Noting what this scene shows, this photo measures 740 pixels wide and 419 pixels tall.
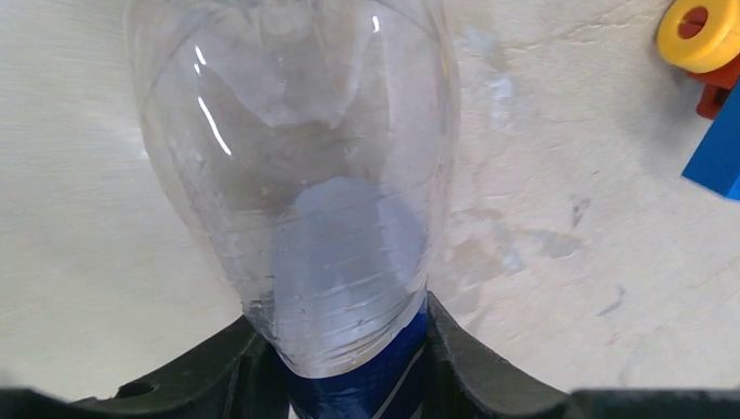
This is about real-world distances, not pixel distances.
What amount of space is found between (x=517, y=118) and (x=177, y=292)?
0.142 metres

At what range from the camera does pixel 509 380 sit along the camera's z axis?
77mm

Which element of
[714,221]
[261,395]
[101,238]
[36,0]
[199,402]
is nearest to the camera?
[199,402]

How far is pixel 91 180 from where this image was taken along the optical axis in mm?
147

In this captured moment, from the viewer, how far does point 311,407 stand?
10.9 centimetres

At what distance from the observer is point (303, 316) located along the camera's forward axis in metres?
0.108

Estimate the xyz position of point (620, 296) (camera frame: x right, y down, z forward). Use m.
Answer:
(0.131, 0.045, 0.238)

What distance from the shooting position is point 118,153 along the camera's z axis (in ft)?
0.477

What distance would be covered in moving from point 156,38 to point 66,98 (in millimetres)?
31

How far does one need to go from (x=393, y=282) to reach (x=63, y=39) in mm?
110

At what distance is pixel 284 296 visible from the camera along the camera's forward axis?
110 millimetres

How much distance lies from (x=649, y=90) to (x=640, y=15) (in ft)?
0.101

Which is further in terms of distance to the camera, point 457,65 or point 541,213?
point 541,213

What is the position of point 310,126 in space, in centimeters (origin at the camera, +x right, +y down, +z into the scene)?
(-1.9, -2.6, 15.0)

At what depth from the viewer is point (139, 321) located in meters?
0.176

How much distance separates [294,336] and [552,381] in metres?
0.206

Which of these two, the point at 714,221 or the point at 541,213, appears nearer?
the point at 541,213

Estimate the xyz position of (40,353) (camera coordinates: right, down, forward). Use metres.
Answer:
(-0.121, 0.053, 0.172)

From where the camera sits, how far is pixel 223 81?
0.141 m

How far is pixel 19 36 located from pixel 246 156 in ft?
0.214

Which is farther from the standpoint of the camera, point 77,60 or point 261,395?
point 77,60

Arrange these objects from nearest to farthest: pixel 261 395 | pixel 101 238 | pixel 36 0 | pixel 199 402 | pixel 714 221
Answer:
pixel 199 402
pixel 261 395
pixel 36 0
pixel 101 238
pixel 714 221

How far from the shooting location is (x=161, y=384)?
75mm
